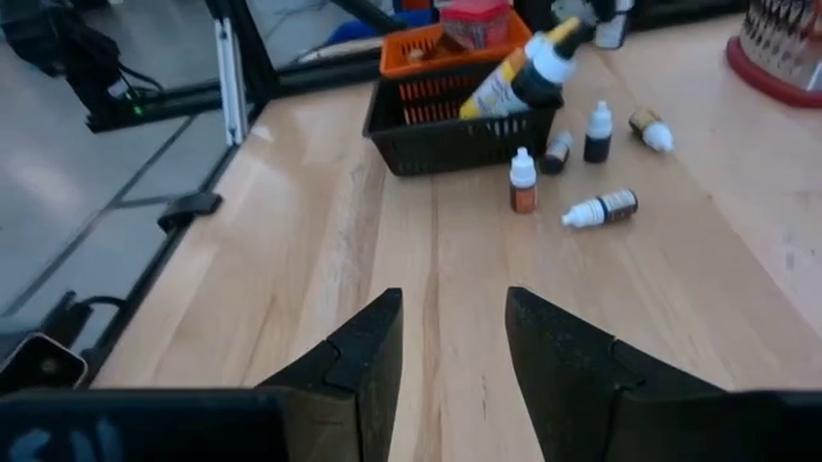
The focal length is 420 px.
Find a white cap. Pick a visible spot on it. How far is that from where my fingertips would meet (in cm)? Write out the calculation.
Where the fingertips would meet: pixel (453, 304), depth ≈ 10.9 cm
White cap: pixel (523, 172), depth ≈ 29.0 cm
Ahead = object depth − fingertip depth = 29.0 − 10.9 = 18.1 cm
Right of the fingertips ≈ 6.6 cm
Down from the fingertips ≈ -6.1 cm
Distance = √(ahead² + right² + down²) = √(18.1² + 6.6² + (-6.1)²) = 20.2 cm
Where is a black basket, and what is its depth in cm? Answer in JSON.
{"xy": [429, 143], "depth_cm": 34.0}
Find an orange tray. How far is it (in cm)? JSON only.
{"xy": [418, 39], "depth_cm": 48.5}
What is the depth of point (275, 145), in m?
0.482
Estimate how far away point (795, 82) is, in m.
0.337
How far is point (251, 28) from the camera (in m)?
0.526
